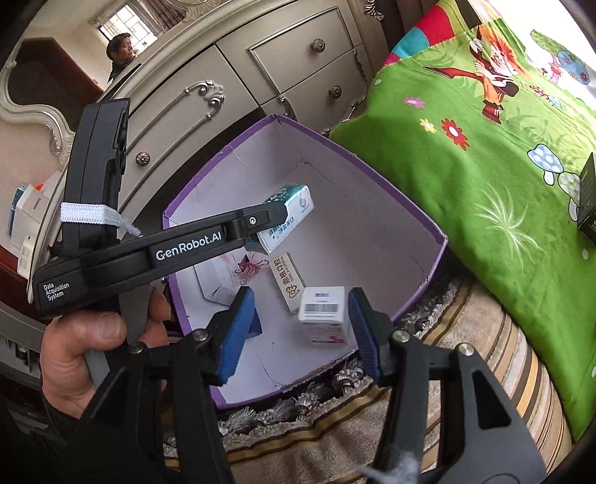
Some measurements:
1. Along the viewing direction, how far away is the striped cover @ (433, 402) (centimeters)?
8 cm
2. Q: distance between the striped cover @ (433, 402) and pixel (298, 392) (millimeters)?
100 mm
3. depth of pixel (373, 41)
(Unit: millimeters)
359 mm
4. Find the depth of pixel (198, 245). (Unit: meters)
0.10 m
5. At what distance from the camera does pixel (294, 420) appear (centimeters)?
11 cm
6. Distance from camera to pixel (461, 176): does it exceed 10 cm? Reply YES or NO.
YES
